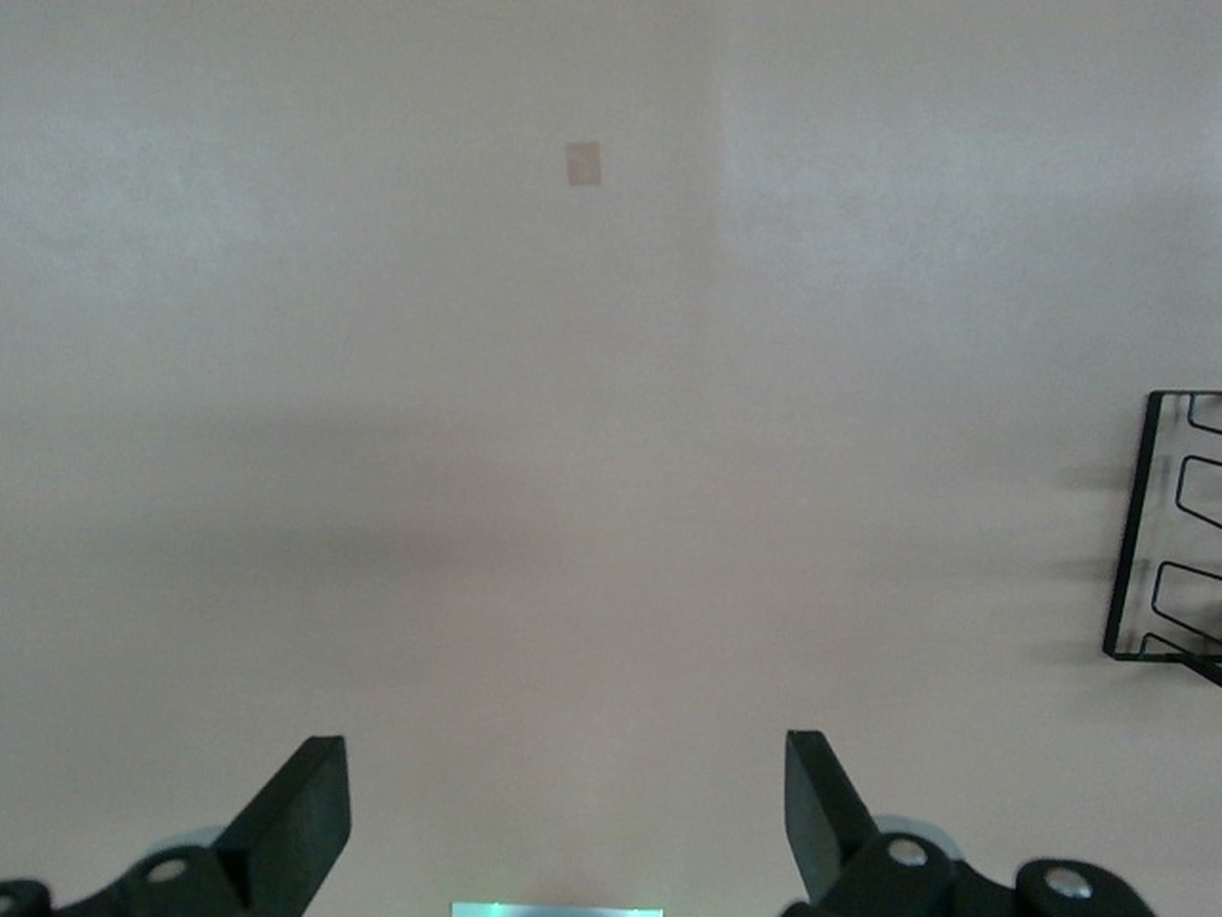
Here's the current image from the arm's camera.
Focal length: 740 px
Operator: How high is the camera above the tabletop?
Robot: The camera is at 56.9 centimetres.
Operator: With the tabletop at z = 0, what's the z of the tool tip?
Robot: I'd estimate 42.2 centimetres.
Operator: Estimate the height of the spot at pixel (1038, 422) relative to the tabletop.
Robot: It's 0.0 centimetres up.
